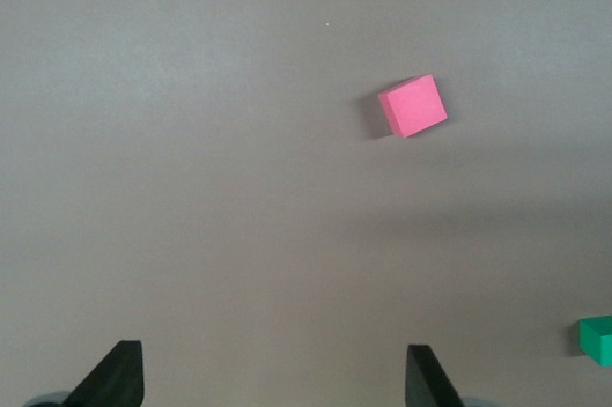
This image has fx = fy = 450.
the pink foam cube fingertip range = 447 mm.
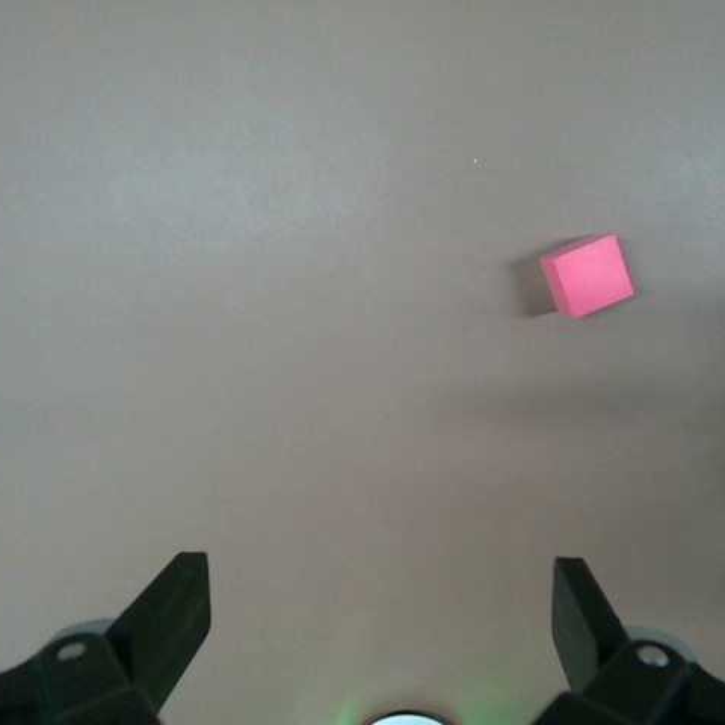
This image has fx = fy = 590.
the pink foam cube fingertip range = 428 mm.
